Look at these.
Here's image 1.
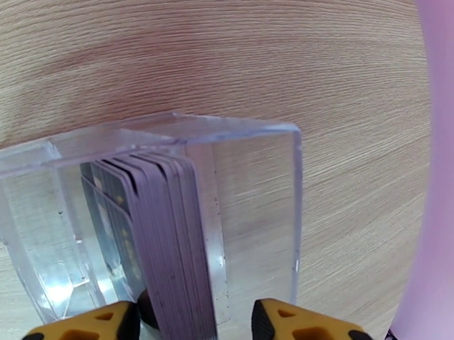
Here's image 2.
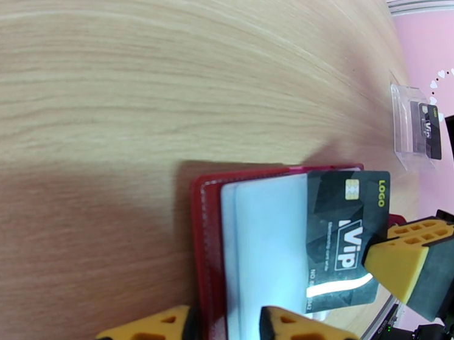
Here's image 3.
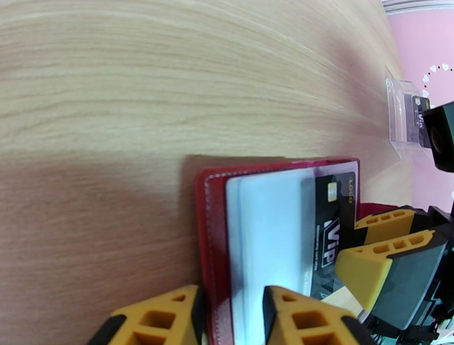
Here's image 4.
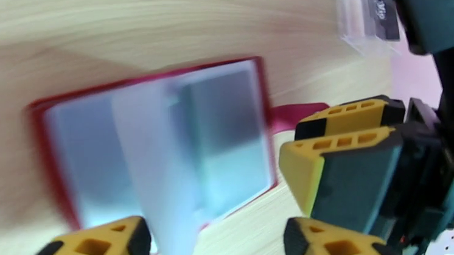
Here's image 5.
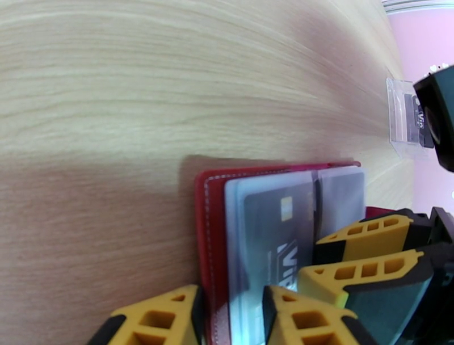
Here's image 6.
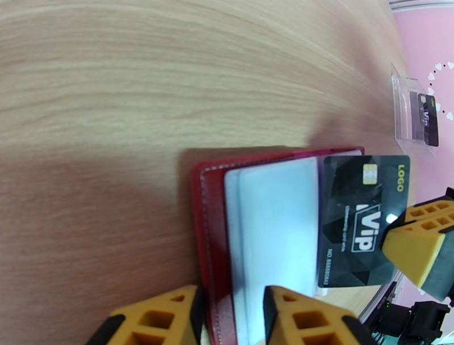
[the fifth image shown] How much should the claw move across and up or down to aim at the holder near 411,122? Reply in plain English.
26.9 cm right and 3.5 cm up to line up with the holder near 411,122.

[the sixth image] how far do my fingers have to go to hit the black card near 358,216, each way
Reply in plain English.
7.2 cm right, 1.0 cm up and 3.8 cm forward, relative to the hand.

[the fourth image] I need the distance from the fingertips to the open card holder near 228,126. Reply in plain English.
Estimated at 7.8 cm.

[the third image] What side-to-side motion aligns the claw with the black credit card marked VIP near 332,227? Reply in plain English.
It comes to 6.3 cm right.

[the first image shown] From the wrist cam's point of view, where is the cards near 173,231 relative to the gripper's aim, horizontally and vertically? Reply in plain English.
0.7 cm left and 3.8 cm up to line up with the cards near 173,231.

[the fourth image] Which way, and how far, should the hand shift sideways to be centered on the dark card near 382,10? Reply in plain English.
Roughly 23.4 cm right for the dark card near 382,10.

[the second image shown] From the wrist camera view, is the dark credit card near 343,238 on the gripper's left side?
No.

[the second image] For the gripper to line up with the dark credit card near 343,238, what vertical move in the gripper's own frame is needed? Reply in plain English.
The dark credit card near 343,238 is 0.2 cm up.

